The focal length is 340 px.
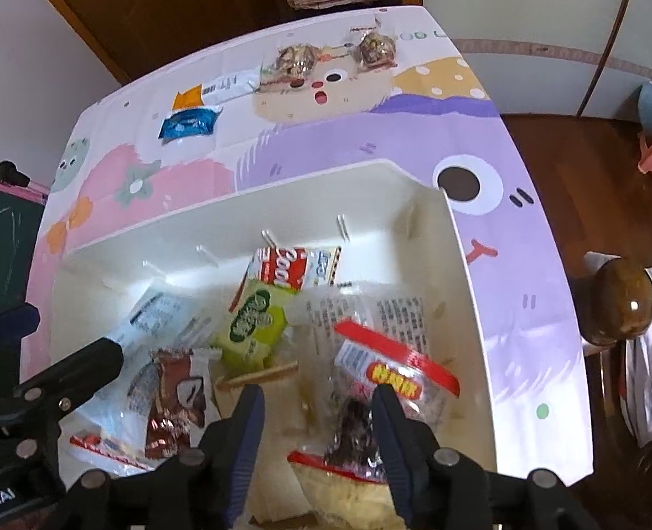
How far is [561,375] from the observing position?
21.2 cm

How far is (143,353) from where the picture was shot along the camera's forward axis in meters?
0.22

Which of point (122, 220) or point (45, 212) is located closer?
point (122, 220)

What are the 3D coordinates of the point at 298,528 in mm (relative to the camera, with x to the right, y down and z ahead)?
(-20, 191, 193)

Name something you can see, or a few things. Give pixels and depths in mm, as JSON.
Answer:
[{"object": "white box", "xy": [471, 310], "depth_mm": 163}, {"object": "red-topped bag", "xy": [388, 372], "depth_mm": 175}]

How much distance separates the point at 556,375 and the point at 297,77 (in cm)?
40.5

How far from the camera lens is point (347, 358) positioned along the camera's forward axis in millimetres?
181

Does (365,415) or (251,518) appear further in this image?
(251,518)

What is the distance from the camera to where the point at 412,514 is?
5.9 cm

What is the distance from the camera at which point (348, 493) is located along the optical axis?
0.17 m

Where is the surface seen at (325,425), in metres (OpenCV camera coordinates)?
(0.000, 0.094, 0.185)

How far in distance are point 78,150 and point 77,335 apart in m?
0.40

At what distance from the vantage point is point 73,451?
191 millimetres

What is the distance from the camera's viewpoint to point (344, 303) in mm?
214

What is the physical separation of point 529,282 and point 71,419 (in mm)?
400

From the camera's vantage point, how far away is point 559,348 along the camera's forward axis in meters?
0.22

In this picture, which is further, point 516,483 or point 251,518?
point 251,518

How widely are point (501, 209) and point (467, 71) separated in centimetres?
20.3
